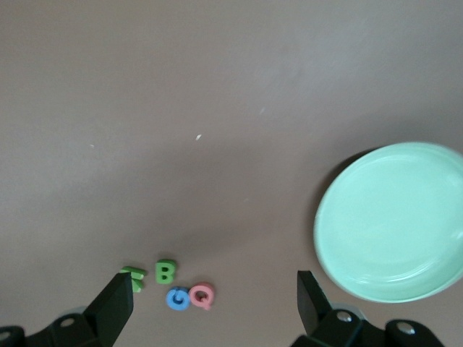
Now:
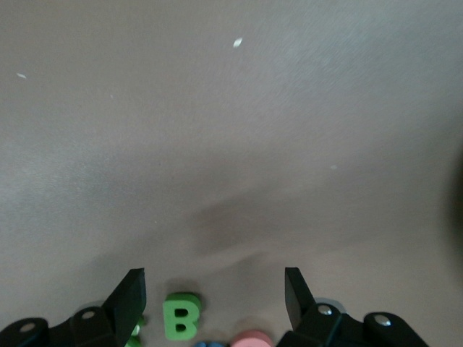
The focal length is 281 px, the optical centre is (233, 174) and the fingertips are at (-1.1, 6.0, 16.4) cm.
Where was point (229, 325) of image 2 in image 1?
[191, 278]
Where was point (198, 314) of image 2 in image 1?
[174, 271]
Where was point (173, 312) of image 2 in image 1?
[161, 268]
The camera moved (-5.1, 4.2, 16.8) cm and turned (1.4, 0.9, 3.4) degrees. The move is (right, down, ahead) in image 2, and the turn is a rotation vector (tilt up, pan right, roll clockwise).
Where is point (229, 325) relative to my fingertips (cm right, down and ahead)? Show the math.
In image 1: (191, 278)
Lens distortion: small
With the camera's turn undone = (191, 278) rotated by (-1.4, -0.9, -3.4) degrees = (193, 289)
Shift in x = 193 - 229 = -36 px
Pixels from centre = 193 - 233 = -40 px
Depth = (focal length * move right - pixels from centre * move ahead) / shift = (281 * (-5.1) - (-40) * 16.8) / (-36) = (-1433.1 - (-672)) / (-36) = -761.1 / (-36) = 21.1 cm
Right of the camera ≈ -0.3 cm
Down from the camera ≈ 11.5 cm
Offset = (right, down, depth) - fingertips = (-0.3, 11.5, 21.1) - (-1.1, 6.0, 16.4) = (0.8, 5.5, 4.7) cm
Between the fingers? no
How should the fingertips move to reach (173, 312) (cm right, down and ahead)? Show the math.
In image 1: (161, 268)
Lens distortion: small
With the camera's turn undone = (161, 268) rotated by (-1.4, -0.9, -3.4) degrees = (162, 280)
Shift in y = 280 - 312 = -32 px
Pixels from centre = 280 - 174 = 106 px
Depth = (focal length * move down - pixels from centre * move ahead) / shift = (281 * 4.2 - 106 * 16.8) / (-32) = (1180.2 - 1780.8) / (-32) = -600.6 / (-32) = 18.8 cm
Right of the camera = (x - centre x) * depth / focal length = (173 - 233) * 18.8 / 281 = -4.0 cm
Down from the camera = (y - centre y) * depth / focal length = (312 - 174) * 18.8 / 281 = 9.2 cm
Offset = (right, down, depth) - fingertips = (-4.0, 9.2, 18.8) - (-1.1, 6.0, 16.4) = (-2.9, 3.2, 2.4) cm
Between the fingers? no
